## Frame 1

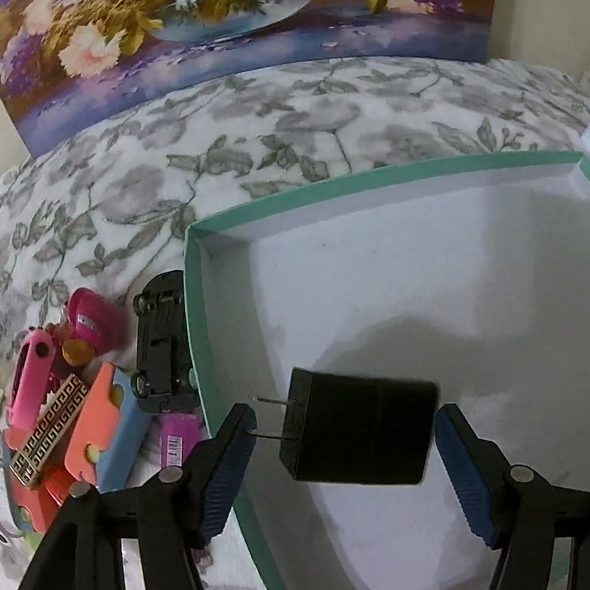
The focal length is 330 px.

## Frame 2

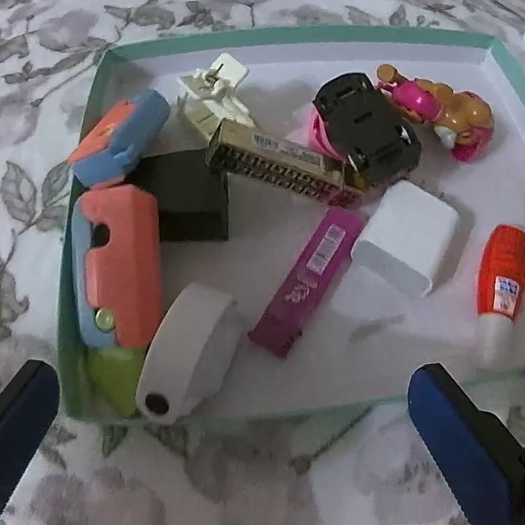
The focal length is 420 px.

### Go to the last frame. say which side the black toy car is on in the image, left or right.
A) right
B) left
A

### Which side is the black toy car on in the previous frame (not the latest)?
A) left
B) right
A

